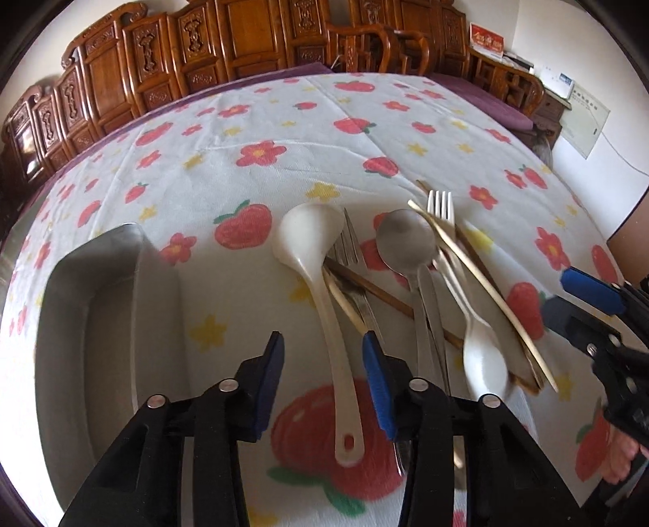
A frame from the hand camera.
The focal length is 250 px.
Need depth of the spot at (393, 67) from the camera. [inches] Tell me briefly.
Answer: Estimated at 19 in.
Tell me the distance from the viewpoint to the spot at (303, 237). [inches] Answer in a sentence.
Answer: I'd say 6 in.
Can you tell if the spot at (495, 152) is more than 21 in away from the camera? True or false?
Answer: False.
